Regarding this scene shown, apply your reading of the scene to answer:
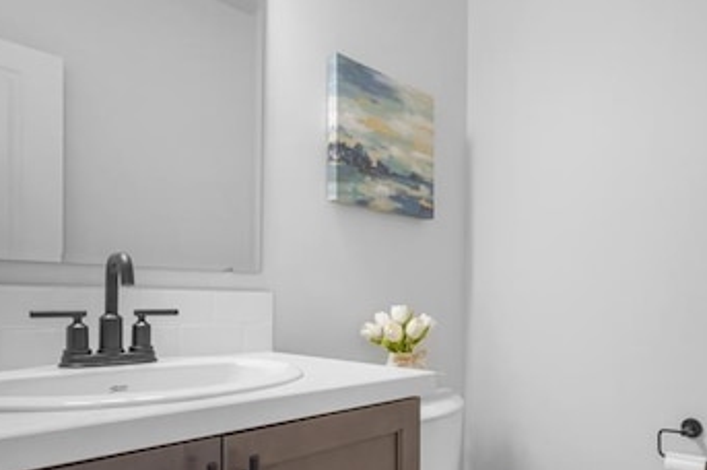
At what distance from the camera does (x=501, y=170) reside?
6.24 feet

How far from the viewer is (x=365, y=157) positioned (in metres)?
1.65

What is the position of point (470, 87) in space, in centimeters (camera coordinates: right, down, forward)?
(44, -53, 205)

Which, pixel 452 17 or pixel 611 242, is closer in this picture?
pixel 611 242

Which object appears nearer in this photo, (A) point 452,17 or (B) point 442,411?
(B) point 442,411

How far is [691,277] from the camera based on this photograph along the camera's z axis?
1.36 metres

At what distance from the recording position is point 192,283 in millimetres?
1328

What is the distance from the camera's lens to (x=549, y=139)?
1755 mm

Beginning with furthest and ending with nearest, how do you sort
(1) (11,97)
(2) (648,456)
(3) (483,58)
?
(3) (483,58) → (2) (648,456) → (1) (11,97)

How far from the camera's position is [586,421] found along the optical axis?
1.54 metres

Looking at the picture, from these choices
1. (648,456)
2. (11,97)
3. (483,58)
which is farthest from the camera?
(483,58)

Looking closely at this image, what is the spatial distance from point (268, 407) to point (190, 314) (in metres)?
0.57

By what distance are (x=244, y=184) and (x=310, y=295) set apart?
1.09ft

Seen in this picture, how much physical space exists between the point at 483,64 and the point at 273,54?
0.84m

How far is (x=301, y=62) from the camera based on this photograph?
158 centimetres

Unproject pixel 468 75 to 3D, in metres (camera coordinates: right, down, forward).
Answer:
(0.44, -0.57, 2.07)

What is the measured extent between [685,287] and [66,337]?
1438 mm

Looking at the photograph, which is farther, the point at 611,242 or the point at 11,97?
the point at 611,242

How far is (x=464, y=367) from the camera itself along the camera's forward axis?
6.35 feet

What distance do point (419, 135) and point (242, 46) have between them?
1.97ft

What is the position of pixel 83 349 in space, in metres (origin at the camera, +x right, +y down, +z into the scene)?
(-0.47, 0.21, 1.07)

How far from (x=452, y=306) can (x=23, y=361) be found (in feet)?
4.12

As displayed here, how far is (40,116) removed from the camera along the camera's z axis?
1.17m
